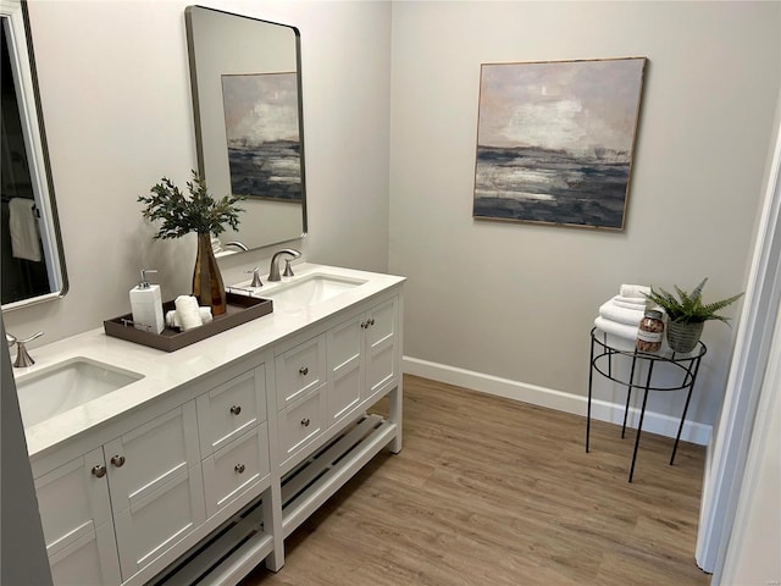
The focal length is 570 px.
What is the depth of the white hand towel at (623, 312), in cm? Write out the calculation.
Opposite edges: (599, 308), (642, 317)
True span: about 19.2 cm
Span in pixels = sqrt((642 - 599)^2 + (317 - 308)^2) = 44 px
Distance from the camera = focal length * true span / span in pixels = 570 * 19.2 / 44 = 248.7 cm
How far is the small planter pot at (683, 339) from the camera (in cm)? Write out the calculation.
Opposite edges: (666, 332), (702, 332)
True span: about 14.9 cm
Span in pixels = 702 - 666 = 36 px
Distance from the camera = focal length * true span / span in pixels = 570 * 14.9 / 36 = 235.9 cm
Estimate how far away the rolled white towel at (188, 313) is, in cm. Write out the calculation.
Opposite edges: (181, 295), (189, 329)
True span: about 11.0 cm
Span in pixels = sqrt((189 - 181)^2 + (329 - 295)^2) = 35 px
Distance from the camera = focal length * true span / span in pixels = 570 * 11.0 / 35 = 179.1 cm
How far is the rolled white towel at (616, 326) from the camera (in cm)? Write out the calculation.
Opposite edges: (594, 322), (637, 334)
True span: about 19.4 cm
Span in pixels = sqrt((637 - 594)^2 + (334 - 322)^2) = 45 px
Distance from the camera = focal length * true span / span in pixels = 570 * 19.4 / 45 = 245.7 cm
